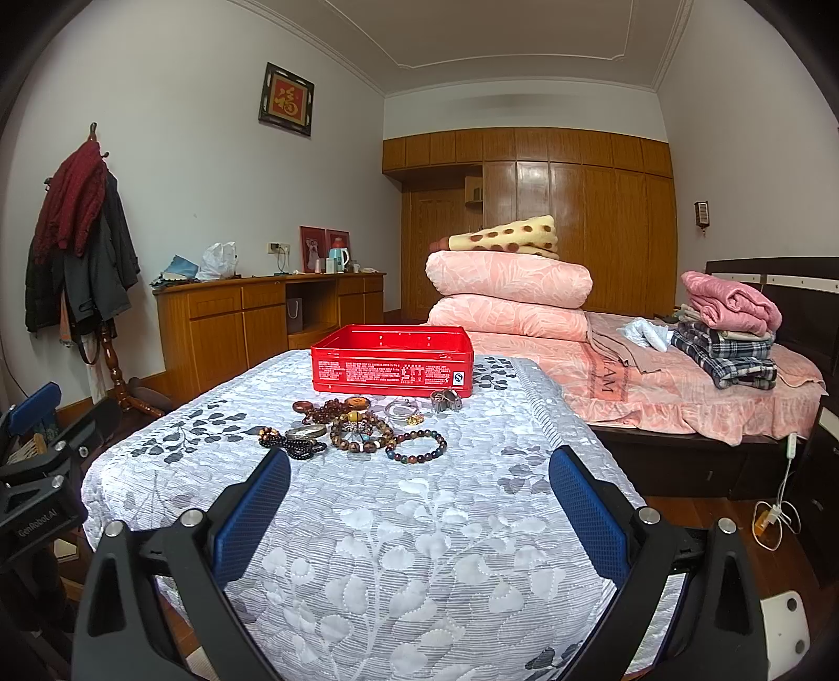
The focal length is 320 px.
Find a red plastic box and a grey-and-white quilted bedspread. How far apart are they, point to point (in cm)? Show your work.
Red plastic box: at (362, 358), depth: about 46.6 cm
Grey-and-white quilted bedspread: at (450, 568), depth: about 17.6 cm
Gap across the image: about 17.0 cm
Depth gap = 46.6 - 17.6 = 29.0 cm
Straight-line distance = sqrt(gap across the image^2 + depth gap^2) = sqrt(17.0^2 + 29.0^2) = 33.6 cm
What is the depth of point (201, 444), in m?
0.300
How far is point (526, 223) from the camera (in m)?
1.165
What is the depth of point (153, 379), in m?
1.537
